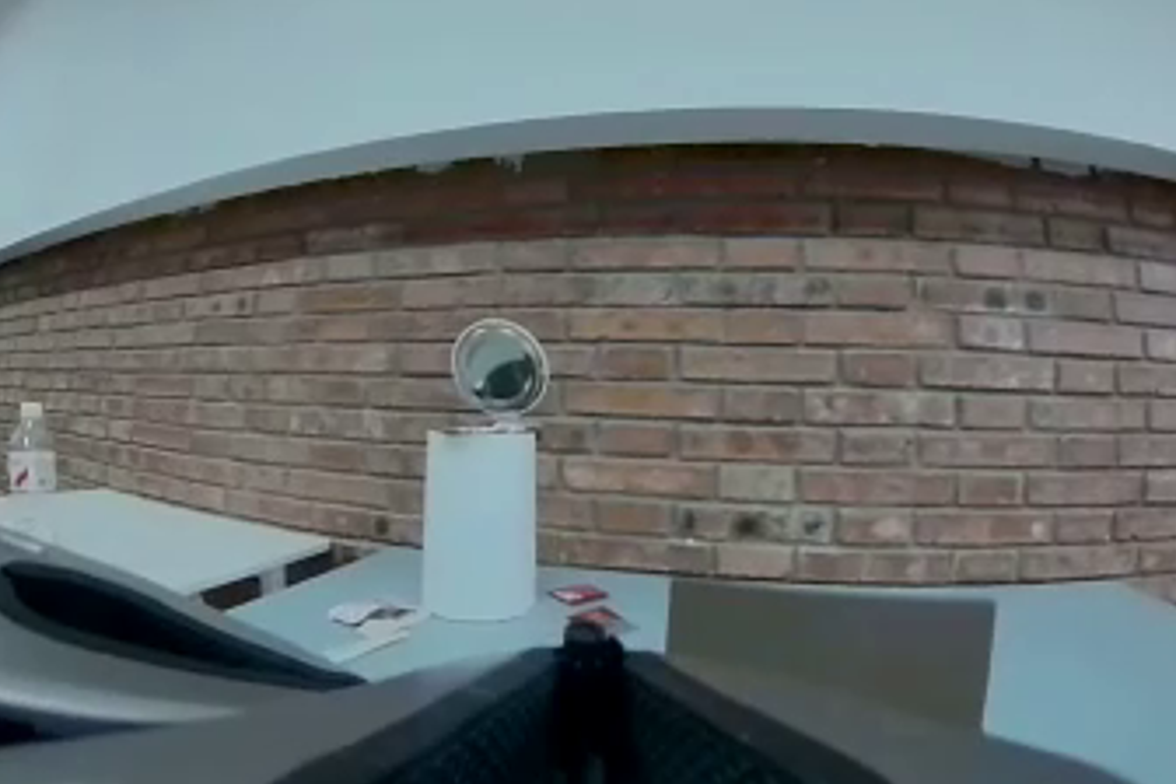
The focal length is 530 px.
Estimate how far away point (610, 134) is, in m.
0.721
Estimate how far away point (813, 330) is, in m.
0.734
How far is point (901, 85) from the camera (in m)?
0.592
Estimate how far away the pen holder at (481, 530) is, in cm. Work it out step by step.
Physical size ≈ 12.3 cm
Edge pixels: (425, 525), (533, 525)
Size in the image = 533 - 425 = 108 px
Distance = focal length × physical size / size in the image = 530 × 12.3 / 108 = 60.4 cm
